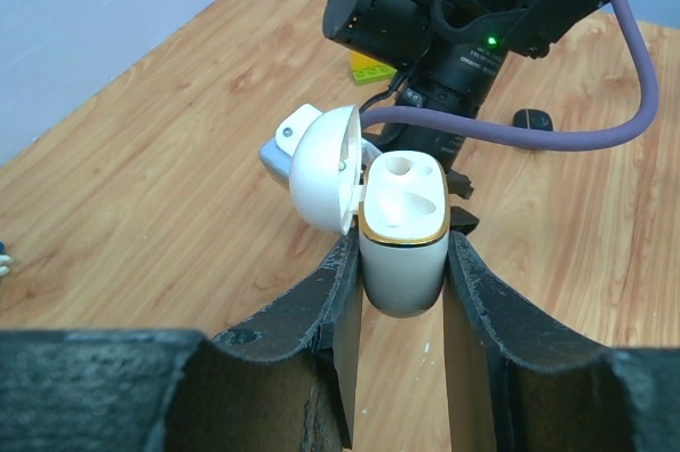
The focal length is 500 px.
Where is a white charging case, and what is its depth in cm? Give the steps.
Location: (396, 203)
Endpoints: (314, 121), (442, 279)
Apparent span = √((442 − 314)² + (279 − 121)²) = 203 px
True span ≈ 5.1 cm
Distance = focal length × true span ÷ apparent span = 500 × 5.1 ÷ 203 = 12.6 cm
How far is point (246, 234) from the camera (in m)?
0.476
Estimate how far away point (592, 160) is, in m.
0.546
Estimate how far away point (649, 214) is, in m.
0.501
